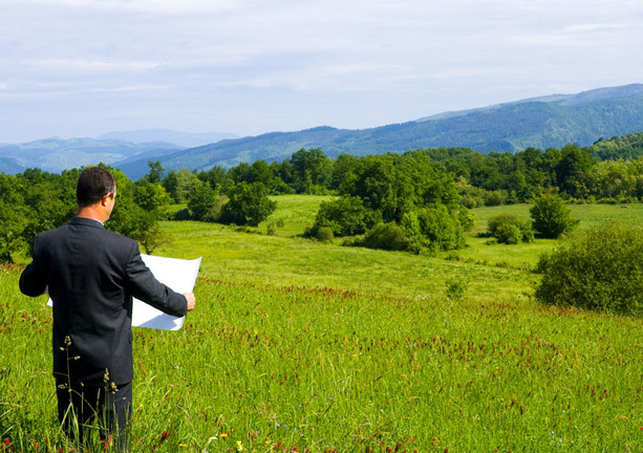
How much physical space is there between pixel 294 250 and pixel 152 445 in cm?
7312

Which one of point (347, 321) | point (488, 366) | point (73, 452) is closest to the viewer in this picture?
point (73, 452)

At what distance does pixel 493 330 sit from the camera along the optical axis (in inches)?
408

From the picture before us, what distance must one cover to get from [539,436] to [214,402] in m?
3.22

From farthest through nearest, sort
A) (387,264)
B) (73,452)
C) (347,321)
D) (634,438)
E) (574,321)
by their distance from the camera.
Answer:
(387,264) > (574,321) > (347,321) > (634,438) > (73,452)

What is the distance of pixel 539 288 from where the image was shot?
31842mm

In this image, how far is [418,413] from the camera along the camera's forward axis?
5.79m

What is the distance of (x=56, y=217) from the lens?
58.6m

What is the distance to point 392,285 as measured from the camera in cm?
5581

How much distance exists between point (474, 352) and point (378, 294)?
7849 millimetres

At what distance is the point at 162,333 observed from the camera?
8.28m

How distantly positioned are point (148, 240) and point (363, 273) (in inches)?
994

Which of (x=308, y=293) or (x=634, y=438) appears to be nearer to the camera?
(x=634, y=438)

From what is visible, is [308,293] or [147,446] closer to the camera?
[147,446]

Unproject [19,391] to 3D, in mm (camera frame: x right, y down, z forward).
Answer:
(-2860, 1565, 5367)

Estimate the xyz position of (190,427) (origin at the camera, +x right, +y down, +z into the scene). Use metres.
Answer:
(-1.07, 1.64, 4.62)

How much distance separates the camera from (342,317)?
10.3 m

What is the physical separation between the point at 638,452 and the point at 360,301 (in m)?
7.40

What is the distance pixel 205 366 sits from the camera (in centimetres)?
691

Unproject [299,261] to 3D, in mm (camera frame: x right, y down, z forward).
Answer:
(-2696, 4327, 68929)

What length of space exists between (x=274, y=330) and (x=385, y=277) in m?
53.5

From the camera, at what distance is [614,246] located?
101 ft

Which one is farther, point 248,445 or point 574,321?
point 574,321
